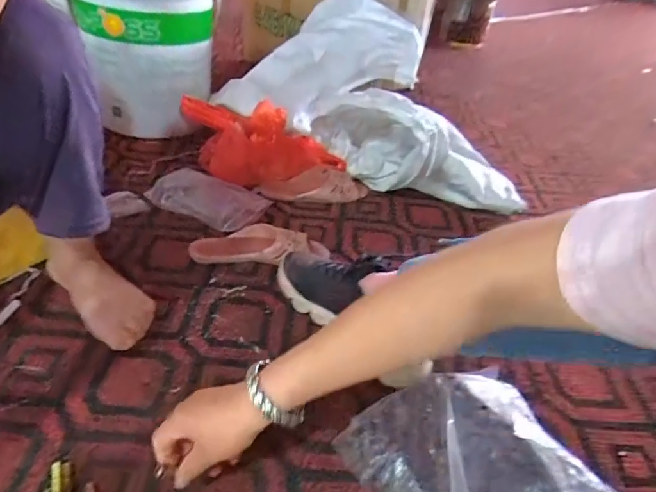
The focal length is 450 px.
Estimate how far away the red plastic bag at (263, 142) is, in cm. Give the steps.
Opposite edges: (198, 157), (346, 164)
True size ≈ 30.8 cm
Size in pixels = √((346 − 198)² + (164 − 157)²) = 148 px
Distance from the camera = focal length × true size / size in pixels = 450 × 30.8 / 148 = 93.6 cm
